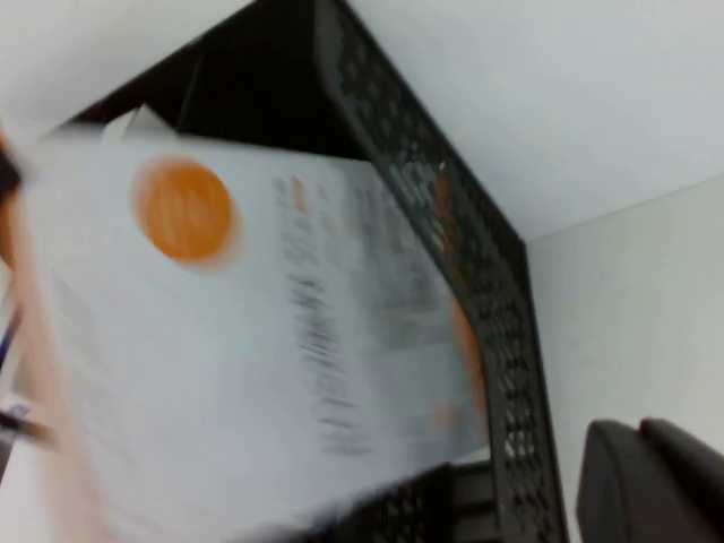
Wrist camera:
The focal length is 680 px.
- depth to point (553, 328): 518 millimetres
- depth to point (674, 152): 481 millimetres
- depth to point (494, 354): 392 millimetres
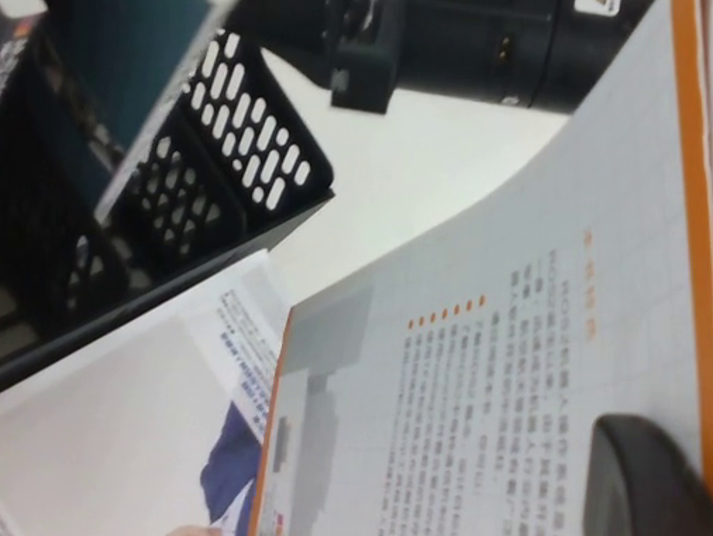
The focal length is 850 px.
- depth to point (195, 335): 490 millimetres
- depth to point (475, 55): 317 millimetres
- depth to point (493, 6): 312 millimetres
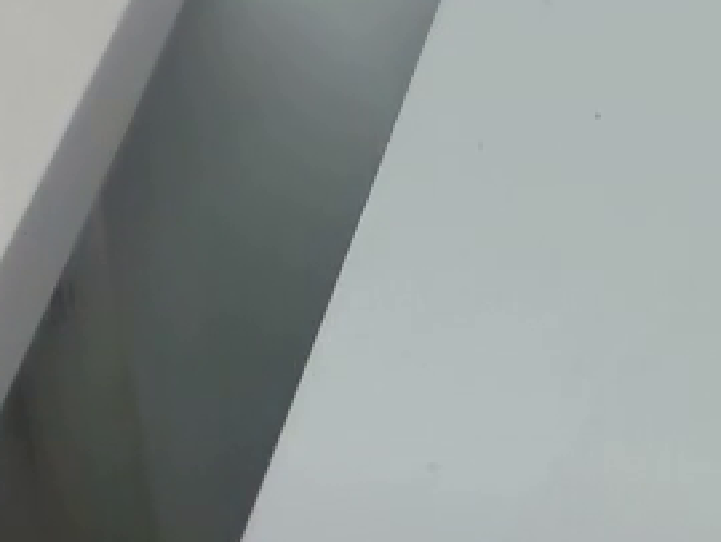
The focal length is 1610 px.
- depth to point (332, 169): 660 millimetres
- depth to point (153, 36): 511 millimetres
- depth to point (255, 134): 658 millimetres
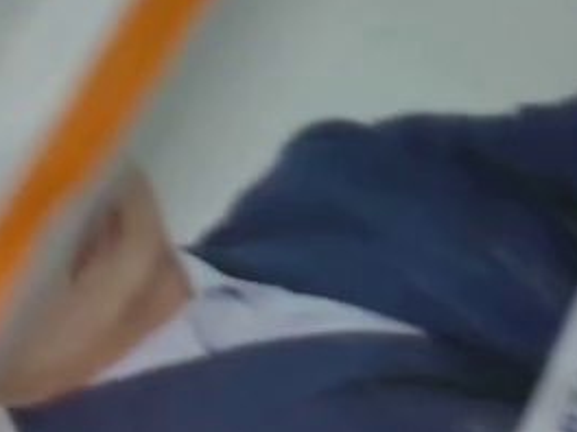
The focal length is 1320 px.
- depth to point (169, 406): 188 millimetres
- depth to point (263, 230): 181 millimetres
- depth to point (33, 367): 196 millimetres
